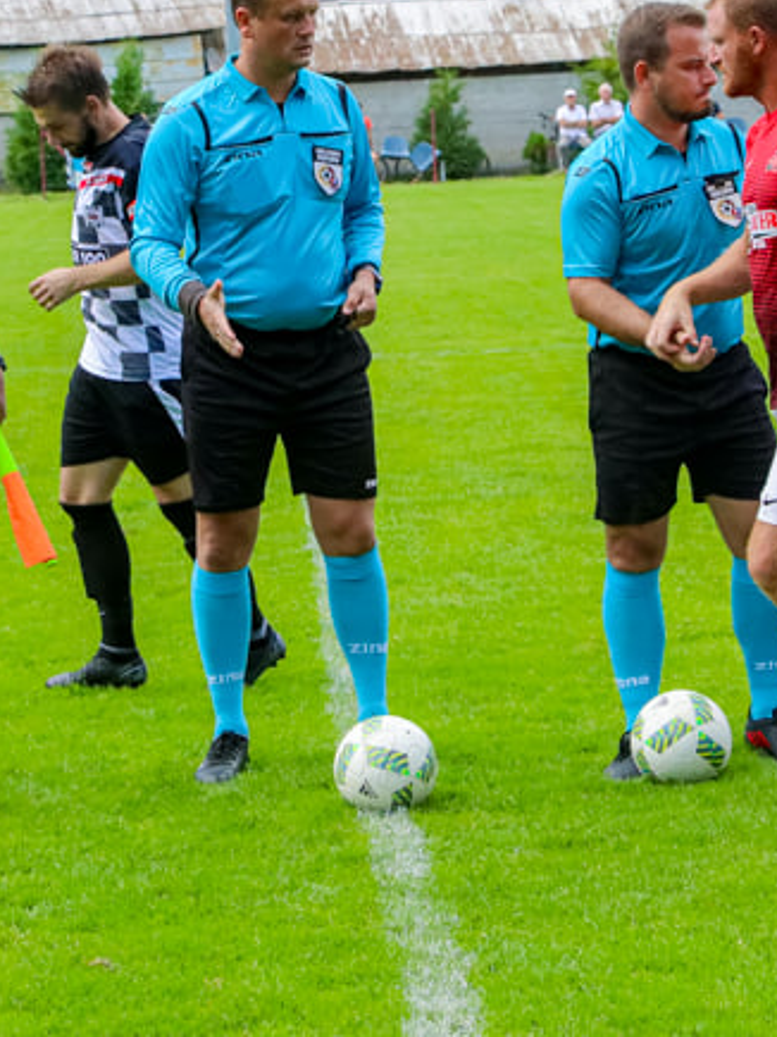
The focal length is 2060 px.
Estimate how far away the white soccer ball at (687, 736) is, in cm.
602.3
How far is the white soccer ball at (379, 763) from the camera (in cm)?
587.9
